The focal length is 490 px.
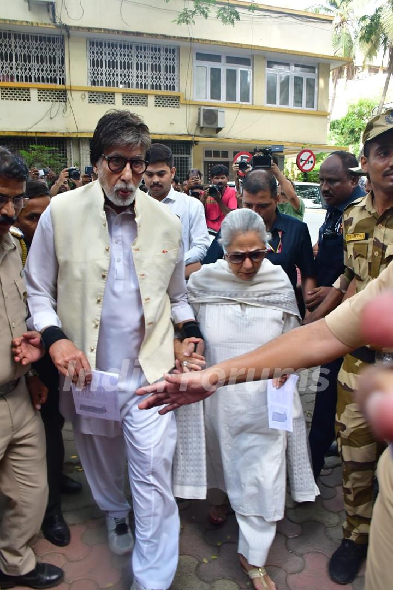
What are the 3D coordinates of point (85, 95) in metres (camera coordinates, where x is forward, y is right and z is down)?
(15.45, -3.49, -6.28)

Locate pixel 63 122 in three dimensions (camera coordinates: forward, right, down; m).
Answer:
(15.54, -4.24, -5.49)

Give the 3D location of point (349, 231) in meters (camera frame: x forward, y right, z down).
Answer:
(2.66, 0.83, -0.34)

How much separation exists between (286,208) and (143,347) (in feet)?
10.3

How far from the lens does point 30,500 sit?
2283mm

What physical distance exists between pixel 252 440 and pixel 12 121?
50.0 feet

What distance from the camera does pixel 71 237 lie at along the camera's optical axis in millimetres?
2268

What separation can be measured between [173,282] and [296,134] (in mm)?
17357

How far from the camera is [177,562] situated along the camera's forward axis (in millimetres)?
2266

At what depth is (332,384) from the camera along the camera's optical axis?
10.1 ft

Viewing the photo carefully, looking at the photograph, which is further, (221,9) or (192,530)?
(221,9)

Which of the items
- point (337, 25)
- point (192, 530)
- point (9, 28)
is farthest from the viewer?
point (337, 25)

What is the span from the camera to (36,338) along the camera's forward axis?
2.18m

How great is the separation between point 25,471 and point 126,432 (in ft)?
1.62

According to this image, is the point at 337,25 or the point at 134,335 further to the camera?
the point at 337,25

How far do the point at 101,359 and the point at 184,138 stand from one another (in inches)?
603

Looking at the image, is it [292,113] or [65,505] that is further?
[292,113]

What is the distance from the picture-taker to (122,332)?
2.34m

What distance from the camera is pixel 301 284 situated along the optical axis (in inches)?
138

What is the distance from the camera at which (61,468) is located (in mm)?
2936

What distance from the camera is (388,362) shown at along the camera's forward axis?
2166mm

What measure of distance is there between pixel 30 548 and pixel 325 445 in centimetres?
176

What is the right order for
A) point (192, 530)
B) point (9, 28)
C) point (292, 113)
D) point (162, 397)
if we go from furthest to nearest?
point (292, 113) → point (9, 28) → point (192, 530) → point (162, 397)
